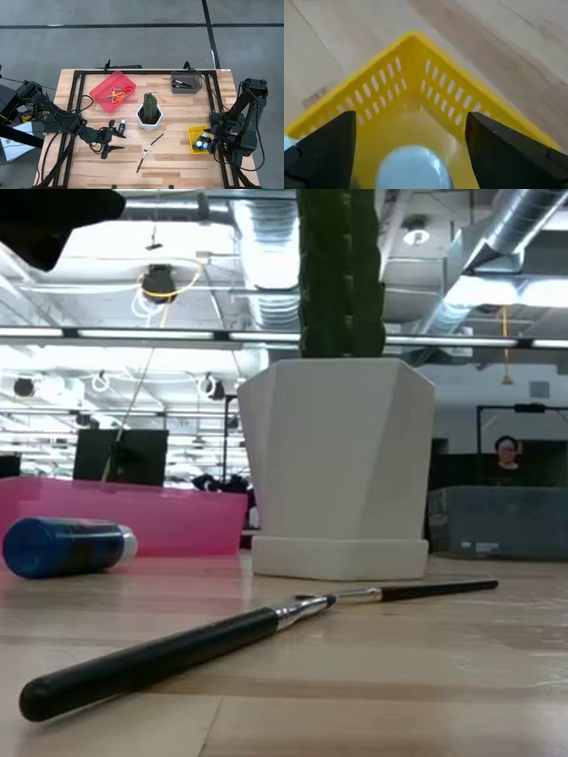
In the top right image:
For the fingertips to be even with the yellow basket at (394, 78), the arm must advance 8.8 cm.
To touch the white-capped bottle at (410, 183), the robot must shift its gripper 0.1 cm left, 1.6 cm down and 1.5 cm back.
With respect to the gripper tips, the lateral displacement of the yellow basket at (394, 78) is 0.4 cm left.
